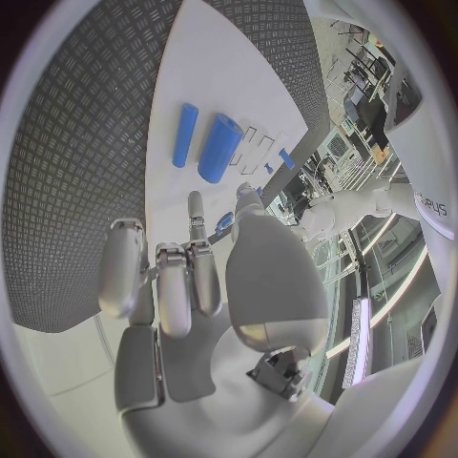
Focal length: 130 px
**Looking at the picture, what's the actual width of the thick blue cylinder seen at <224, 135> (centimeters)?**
3.3

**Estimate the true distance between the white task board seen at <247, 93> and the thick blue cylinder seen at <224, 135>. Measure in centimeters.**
5.6

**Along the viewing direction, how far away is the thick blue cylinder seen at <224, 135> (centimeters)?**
11.9

